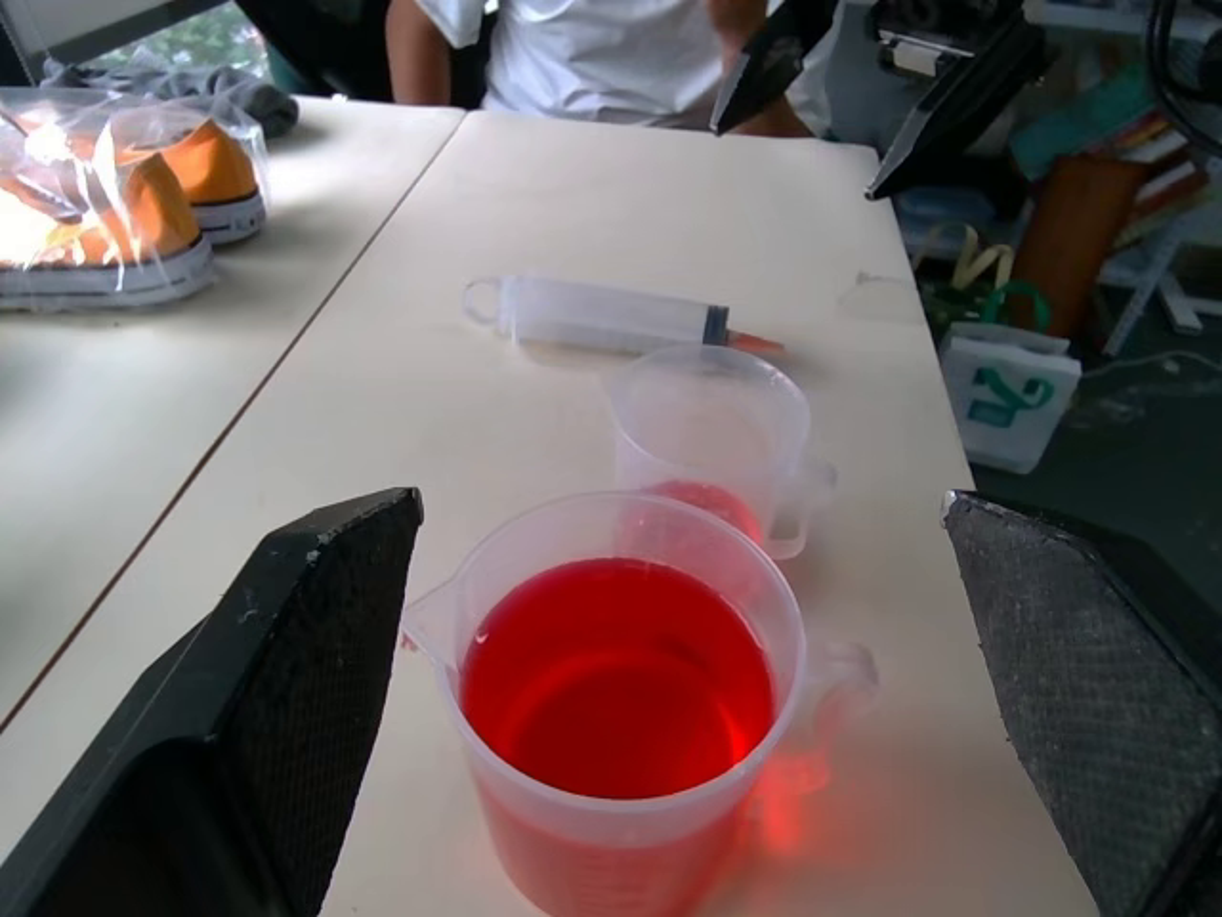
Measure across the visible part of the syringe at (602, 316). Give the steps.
Real size ~ 16.5 cm
Opposite edges: (465, 304), (730, 329)
Size in pixels = sqrt((730 - 465)**2 + (329 - 304)**2) = 266 px
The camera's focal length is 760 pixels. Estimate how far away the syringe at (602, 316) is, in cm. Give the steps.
Depth = focal length * real size / size in pixels = 760 * 16.5 / 266 = 47.1 cm
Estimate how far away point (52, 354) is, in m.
0.410
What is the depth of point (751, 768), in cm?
16.1
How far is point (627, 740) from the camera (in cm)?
24.3
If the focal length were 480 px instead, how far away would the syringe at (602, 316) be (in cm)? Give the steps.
Depth = focal length * real size / size in pixels = 480 * 16.5 / 266 = 29.8 cm
